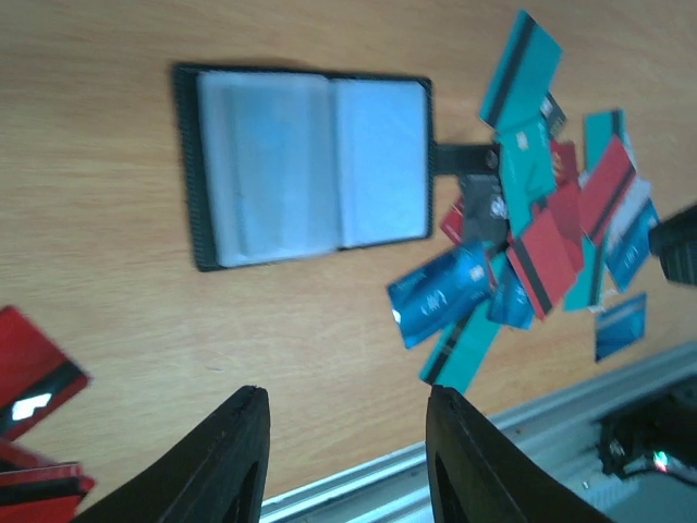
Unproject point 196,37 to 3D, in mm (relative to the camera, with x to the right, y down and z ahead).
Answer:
(-73, -108, 208)

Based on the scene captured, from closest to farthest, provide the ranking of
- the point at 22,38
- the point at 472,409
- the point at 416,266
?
the point at 472,409 < the point at 22,38 < the point at 416,266

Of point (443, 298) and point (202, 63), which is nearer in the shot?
point (202, 63)

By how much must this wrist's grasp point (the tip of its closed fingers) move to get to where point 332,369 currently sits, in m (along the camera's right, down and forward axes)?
(-0.009, 0.039, 0.183)

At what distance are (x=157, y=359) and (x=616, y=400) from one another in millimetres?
458

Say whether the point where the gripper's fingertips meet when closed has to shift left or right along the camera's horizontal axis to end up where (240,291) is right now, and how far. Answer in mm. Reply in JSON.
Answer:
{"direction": "left", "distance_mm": 60}

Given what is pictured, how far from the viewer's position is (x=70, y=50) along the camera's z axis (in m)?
0.186

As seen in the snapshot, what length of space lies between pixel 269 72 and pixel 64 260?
0.446 feet

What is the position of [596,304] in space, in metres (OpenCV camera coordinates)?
(0.239, 0.044, 0.402)

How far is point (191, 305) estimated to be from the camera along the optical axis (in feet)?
0.753

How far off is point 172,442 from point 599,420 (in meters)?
0.418

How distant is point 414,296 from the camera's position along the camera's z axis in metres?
0.298

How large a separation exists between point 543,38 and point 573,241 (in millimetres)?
164

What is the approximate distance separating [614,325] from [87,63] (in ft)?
1.567

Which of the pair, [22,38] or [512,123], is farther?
[512,123]

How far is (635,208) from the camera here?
0.404 m

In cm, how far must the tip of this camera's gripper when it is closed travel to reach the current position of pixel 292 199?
15.7

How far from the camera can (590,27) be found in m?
0.334

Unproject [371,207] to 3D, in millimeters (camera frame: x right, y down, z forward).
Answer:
(16, -31, 261)

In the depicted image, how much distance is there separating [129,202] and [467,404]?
0.617 feet

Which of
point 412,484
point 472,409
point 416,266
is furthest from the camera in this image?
point 412,484

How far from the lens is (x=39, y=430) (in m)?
0.206

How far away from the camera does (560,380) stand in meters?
0.399

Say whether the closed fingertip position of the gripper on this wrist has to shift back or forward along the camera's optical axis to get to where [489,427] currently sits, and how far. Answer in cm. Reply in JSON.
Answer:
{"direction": "back", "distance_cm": 2.3}

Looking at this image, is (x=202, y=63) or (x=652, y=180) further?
(x=652, y=180)

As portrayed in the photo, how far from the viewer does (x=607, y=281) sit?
0.405 meters

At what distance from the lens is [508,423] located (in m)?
0.375
